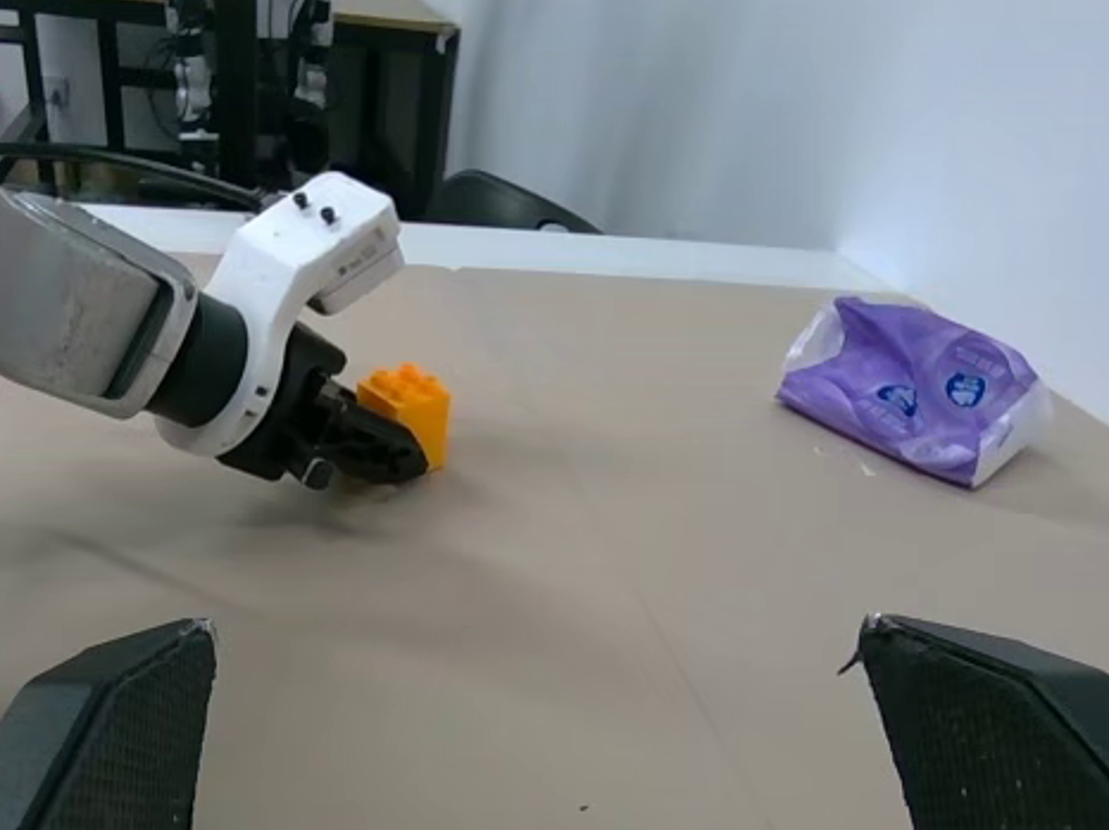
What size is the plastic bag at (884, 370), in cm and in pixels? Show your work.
Real size ≈ 13.3 cm
Edges: (803, 333), (1034, 440)
Size in the image = √((1034 - 803)² + (440 - 333)²) = 255 px
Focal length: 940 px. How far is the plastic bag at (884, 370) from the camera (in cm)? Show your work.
Depth = focal length · real size / size in the image = 940 · 13.3 / 255 = 49.0 cm
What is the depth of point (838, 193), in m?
0.848
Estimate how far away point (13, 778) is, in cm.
6.7
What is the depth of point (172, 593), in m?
0.338
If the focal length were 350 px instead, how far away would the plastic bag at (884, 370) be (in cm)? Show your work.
Depth = focal length · real size / size in the image = 350 · 13.3 / 255 = 18.3 cm
